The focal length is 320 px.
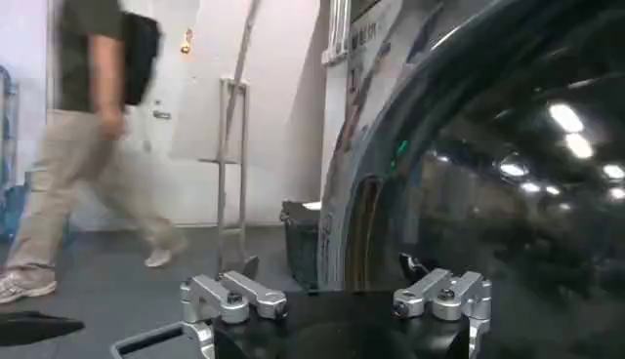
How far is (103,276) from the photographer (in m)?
1.805

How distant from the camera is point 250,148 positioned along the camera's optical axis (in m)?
1.594

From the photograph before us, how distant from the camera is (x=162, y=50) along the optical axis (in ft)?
9.810

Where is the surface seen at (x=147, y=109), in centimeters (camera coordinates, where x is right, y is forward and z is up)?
(-155.1, 295.9, 70.0)

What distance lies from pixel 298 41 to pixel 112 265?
174.8cm

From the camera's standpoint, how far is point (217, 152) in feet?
4.860

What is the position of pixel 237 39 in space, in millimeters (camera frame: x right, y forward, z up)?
(-336, 1374, 625)

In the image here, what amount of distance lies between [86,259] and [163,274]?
2.096 feet

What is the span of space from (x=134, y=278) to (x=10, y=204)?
1.282m

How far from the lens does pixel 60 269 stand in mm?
1866

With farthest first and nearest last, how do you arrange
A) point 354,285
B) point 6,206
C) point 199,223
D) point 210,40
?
point 199,223 → point 6,206 → point 210,40 → point 354,285

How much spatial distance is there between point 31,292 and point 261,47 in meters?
1.541

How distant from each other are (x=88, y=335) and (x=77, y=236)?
5.891 ft

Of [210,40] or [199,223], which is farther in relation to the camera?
[199,223]

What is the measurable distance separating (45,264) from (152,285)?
0.485 metres

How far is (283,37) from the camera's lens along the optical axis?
152.0 centimetres

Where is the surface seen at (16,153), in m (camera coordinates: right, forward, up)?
(-2.344, 2.498, 0.251)

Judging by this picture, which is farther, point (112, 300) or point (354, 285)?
point (112, 300)

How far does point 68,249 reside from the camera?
7.452 feet

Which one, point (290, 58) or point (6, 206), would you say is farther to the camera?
point (6, 206)

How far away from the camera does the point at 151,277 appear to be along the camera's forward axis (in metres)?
1.838

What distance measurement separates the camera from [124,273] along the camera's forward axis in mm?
1884

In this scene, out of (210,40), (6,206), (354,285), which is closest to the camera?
(354,285)
